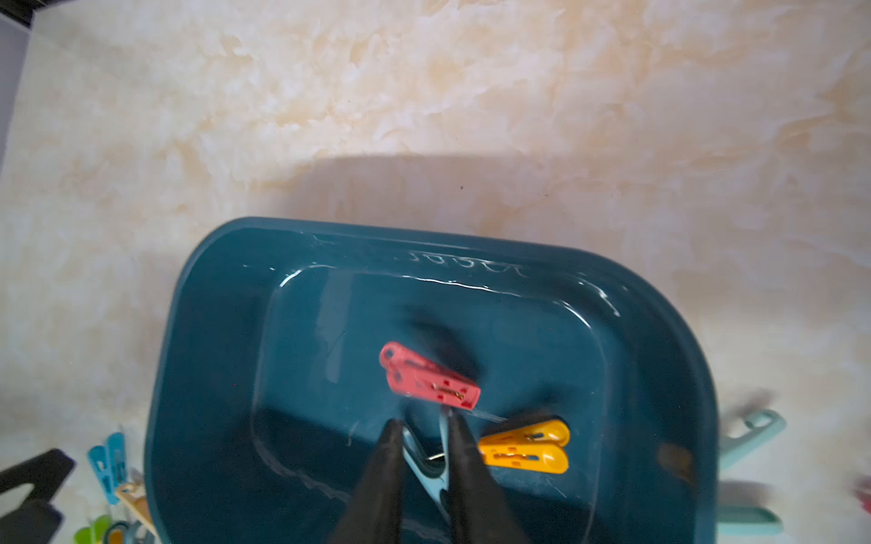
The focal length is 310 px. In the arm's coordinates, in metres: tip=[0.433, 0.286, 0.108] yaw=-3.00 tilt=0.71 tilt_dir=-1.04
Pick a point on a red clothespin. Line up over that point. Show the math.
Red clothespin: at (418, 378)
Going straight down, the gripper lands at: (470, 391)
Error right in the picture: about -0.027 m
Error up in the picture: about 0.006 m
Picture right, in the arm's axes = (cos(yaw), sin(yaw)) = (cos(-3.00), sin(-3.00)) = (-0.990, -0.141)
Picture up, in the arm's axes = (-sin(yaw), cos(yaw)) = (0.141, -0.990)
Move = error right * picture right + error up * picture up = -0.027 * (-0.990, -0.141) + 0.006 * (0.141, -0.990) = (0.028, -0.002) m
Goal = tip + move = (0.433, 0.286) + (0.028, -0.002) = (0.461, 0.284) m
Length of the move = sqrt(0.028^2 + (-0.002)^2) = 0.028 m
Lined up to begin with (within 0.02 m)? 0.028 >= 0.02, so no
